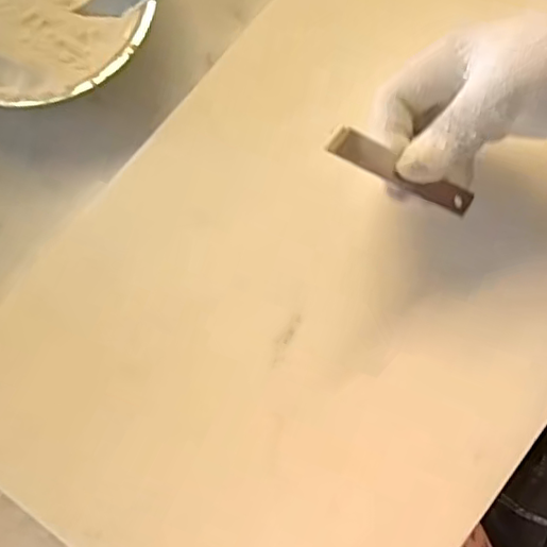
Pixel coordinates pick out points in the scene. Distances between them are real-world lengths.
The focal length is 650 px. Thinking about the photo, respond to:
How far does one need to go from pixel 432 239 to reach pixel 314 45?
0.474ft

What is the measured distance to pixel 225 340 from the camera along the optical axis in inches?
15.55

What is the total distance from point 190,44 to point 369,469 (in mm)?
298

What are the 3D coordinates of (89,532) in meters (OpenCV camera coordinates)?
(-0.101, 0.145, 0.368)

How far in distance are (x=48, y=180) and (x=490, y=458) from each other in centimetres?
32.2

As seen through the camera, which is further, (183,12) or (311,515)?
(183,12)

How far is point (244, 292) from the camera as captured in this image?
39.8cm

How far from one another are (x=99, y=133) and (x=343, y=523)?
28.6cm

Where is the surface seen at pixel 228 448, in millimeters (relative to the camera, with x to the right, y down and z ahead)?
(-26, 104, 386)

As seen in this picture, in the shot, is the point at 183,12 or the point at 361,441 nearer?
the point at 361,441

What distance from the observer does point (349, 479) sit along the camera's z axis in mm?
381

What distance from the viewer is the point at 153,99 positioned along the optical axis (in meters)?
0.44

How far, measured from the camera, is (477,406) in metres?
0.38

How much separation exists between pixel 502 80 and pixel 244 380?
221mm

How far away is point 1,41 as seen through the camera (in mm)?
403

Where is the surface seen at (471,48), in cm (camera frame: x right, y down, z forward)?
(10.0, -11.3, 32.1)

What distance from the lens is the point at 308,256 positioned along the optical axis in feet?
1.30

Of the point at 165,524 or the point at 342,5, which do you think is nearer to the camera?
the point at 165,524

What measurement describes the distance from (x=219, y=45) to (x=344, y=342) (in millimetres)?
215

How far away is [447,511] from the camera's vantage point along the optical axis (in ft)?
1.21

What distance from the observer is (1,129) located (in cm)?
43.4
